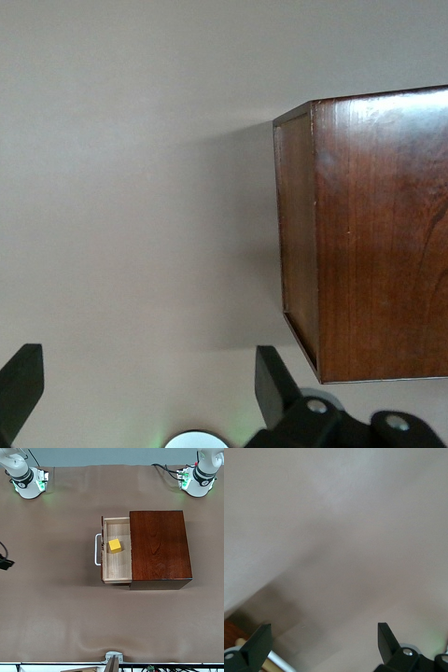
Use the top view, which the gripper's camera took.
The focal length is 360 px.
Input: Tell me which way, left or right, the TCP should go for the box at pixel <379, 233>.
(A) left
(B) right
Output: (B)
Input: Still short of the box at pixel <379, 233> after the jaws advance 20 inches straight ahead?
(A) Yes
(B) No
Output: (B)
Input: From the camera's perspective on the wrist, up or down to point at the box at pixel <379, 233>?
(A) down
(B) up
Output: (B)
